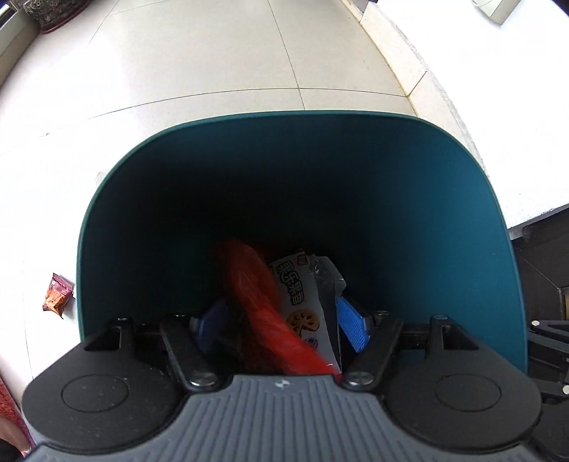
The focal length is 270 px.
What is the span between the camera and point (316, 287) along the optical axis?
0.974ft

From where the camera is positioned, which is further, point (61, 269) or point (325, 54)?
point (325, 54)

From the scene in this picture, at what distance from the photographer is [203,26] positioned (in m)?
0.541

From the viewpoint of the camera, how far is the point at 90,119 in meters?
0.412

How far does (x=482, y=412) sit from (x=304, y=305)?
24.9 cm

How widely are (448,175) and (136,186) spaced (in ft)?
0.612

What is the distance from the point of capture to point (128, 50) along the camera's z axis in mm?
486

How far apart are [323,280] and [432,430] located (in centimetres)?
26.7

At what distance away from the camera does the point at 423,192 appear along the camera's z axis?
174mm

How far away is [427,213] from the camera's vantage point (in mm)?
179

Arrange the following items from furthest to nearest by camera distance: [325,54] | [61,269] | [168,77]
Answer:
[325,54] → [168,77] → [61,269]

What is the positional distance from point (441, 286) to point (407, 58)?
613mm

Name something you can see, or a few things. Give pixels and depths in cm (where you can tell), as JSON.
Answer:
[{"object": "white snack wrapper", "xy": [302, 302], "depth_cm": 28.6}, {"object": "pale tiled floor", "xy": [213, 71], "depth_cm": 48.4}, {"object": "red mesh bag", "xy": [259, 305]}]

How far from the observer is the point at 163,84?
0.458 metres

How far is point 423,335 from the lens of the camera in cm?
8.6

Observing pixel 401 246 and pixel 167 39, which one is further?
pixel 167 39

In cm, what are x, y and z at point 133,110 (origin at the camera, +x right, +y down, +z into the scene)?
(-30.2, -25.3, 43.0)

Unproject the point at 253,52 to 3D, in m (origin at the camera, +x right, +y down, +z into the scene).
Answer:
(-0.074, -0.436, 0.521)
